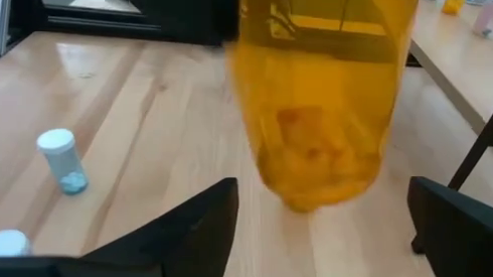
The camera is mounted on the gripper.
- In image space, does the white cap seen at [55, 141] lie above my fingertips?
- yes
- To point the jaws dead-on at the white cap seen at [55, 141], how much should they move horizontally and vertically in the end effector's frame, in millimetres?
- left: 211 millimetres, then down: 47 millimetres
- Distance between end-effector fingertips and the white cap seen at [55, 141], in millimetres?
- about 267 millimetres
